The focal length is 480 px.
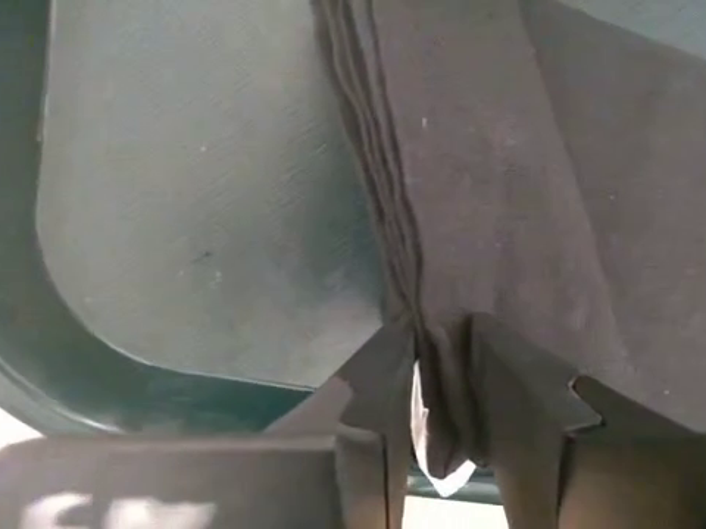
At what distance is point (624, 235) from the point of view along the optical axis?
13.9cm

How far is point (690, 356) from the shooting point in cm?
14.6

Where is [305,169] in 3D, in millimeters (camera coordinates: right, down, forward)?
(-14, -28, 143)

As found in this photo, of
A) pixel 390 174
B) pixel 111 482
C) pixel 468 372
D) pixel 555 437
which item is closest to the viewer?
pixel 111 482

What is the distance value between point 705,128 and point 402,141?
0.318 feet

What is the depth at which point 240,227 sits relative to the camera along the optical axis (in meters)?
0.147

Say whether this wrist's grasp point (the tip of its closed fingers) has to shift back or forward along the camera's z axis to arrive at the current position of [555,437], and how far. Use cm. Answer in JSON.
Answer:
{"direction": "back", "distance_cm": 4.7}

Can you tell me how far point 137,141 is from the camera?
142 millimetres

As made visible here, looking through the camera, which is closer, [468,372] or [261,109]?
[468,372]

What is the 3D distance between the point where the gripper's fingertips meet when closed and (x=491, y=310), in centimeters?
2.6

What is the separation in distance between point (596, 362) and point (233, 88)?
137 millimetres

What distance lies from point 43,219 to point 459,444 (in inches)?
4.96

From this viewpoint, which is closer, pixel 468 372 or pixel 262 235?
pixel 468 372

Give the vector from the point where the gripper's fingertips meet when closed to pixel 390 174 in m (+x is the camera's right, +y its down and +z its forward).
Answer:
(-0.011, -0.042, 0.017)

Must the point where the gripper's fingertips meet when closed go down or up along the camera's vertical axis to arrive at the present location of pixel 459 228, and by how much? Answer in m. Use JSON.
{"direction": "up", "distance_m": 0.028}

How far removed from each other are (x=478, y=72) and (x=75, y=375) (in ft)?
0.441

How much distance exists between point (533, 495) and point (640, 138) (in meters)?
0.114

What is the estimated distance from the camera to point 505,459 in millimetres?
83

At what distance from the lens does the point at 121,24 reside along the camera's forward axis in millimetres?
136

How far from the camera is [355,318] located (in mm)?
151

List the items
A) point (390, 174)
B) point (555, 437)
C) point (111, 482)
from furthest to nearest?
1. point (390, 174)
2. point (555, 437)
3. point (111, 482)

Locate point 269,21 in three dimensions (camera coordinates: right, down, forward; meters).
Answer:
(-0.023, -0.070, 0.137)

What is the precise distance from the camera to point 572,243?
0.135 m

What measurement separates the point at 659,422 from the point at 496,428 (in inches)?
1.32

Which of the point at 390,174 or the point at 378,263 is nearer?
the point at 390,174

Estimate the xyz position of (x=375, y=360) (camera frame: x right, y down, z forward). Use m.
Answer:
(0.004, 0.016, 0.079)

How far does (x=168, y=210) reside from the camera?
0.479ft
